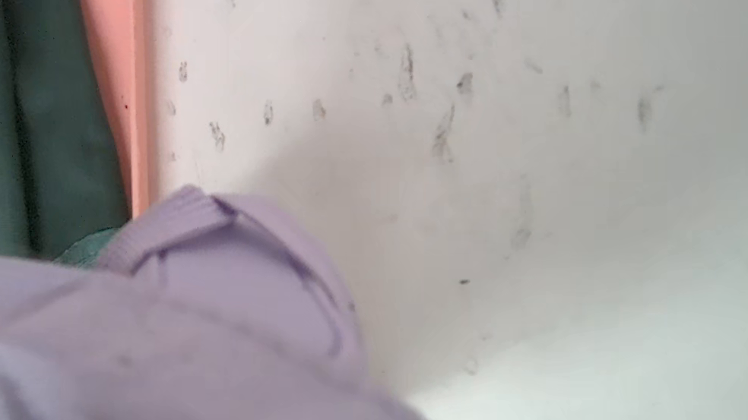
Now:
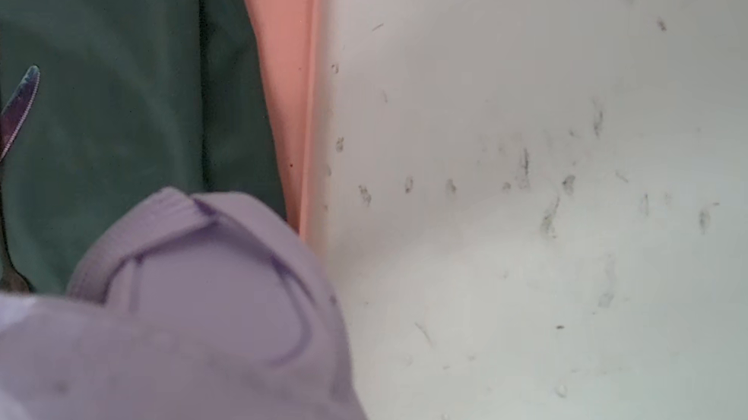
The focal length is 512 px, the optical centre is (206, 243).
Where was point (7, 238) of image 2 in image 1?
out of view
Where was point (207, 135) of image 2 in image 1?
[13, 81]
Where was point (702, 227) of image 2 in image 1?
[642, 123]
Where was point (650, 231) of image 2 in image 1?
[573, 137]
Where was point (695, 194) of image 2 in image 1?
[630, 79]
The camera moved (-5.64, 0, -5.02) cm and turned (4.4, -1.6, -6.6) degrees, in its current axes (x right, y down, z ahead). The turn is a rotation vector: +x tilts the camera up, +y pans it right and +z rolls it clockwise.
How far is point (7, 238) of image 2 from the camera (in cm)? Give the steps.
Same point in image 1: out of view, so can't triangulate
Estimated depth ≈ 28.6 cm
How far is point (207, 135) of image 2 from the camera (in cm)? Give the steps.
Same point in image 1: (13, 81)
Lens distortion: small, but non-square pixels can throw off triangulation
Estimated depth ≈ 23.3 cm
